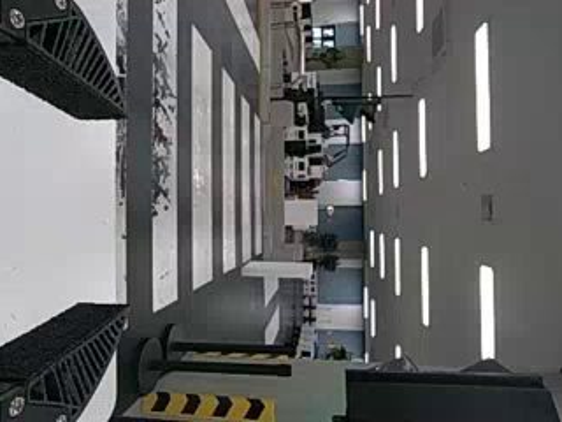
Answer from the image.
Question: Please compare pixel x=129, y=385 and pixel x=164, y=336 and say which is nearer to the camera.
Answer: pixel x=129, y=385

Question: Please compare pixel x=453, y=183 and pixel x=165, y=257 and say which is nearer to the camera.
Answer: pixel x=165, y=257

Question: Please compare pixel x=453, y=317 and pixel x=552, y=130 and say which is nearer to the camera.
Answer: pixel x=552, y=130

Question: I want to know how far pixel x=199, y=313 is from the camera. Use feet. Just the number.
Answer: 10.7

